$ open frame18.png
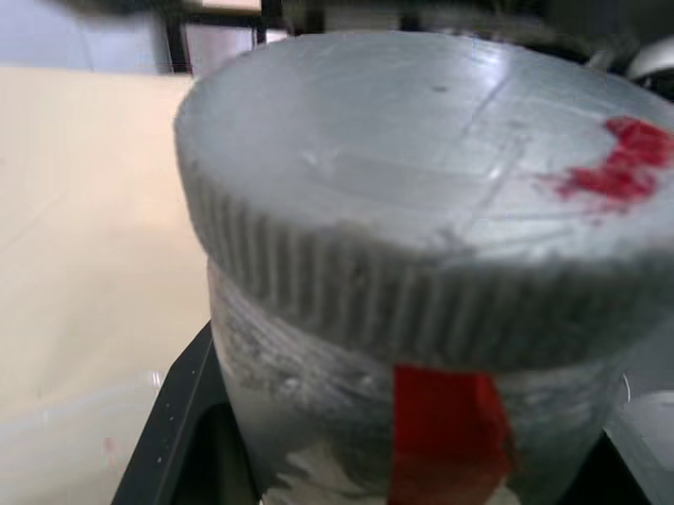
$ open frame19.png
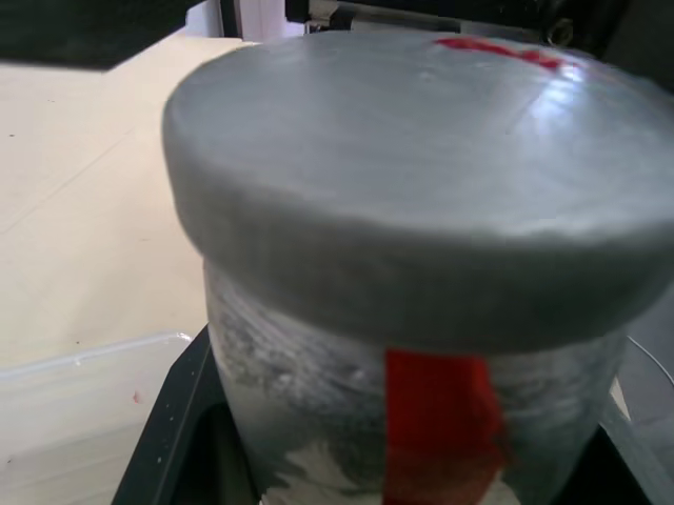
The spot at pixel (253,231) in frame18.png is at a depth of 5.2 centimetres.
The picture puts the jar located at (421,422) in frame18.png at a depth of 5.6 centimetres.
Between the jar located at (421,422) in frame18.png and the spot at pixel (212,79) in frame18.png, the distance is 6.1 centimetres.
